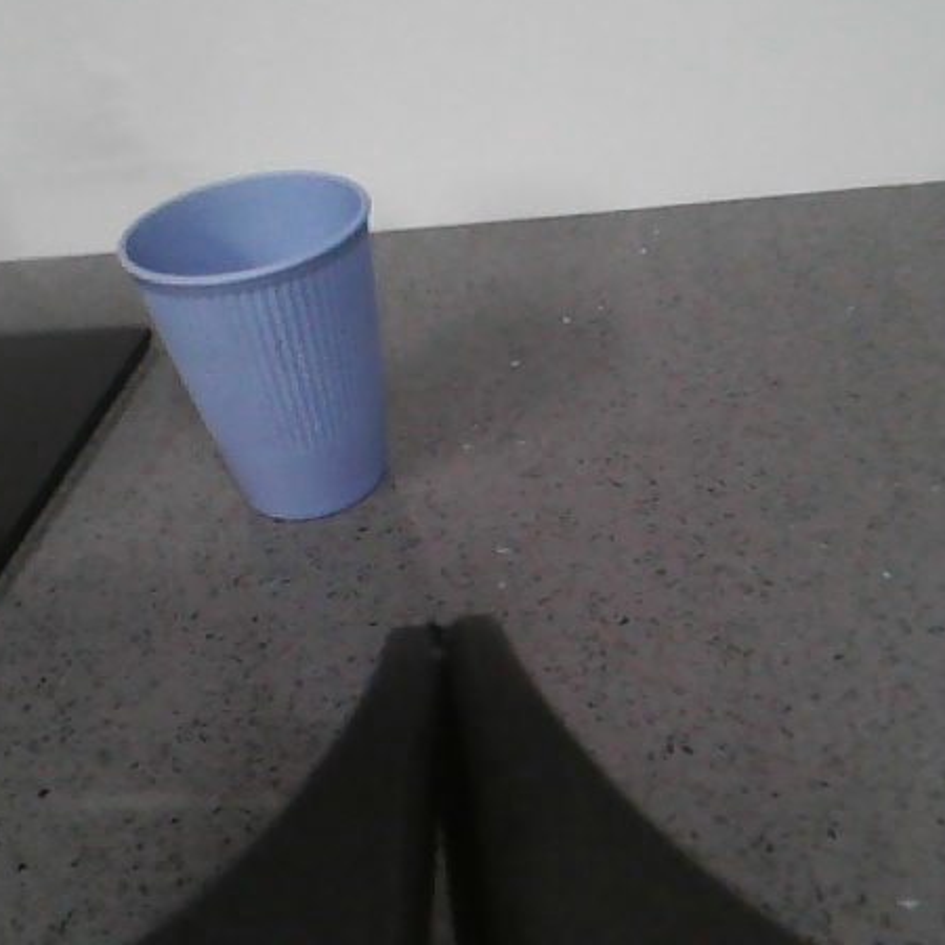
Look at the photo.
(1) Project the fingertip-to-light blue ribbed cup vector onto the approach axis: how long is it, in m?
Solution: 0.204 meters
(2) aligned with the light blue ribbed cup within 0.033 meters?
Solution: No
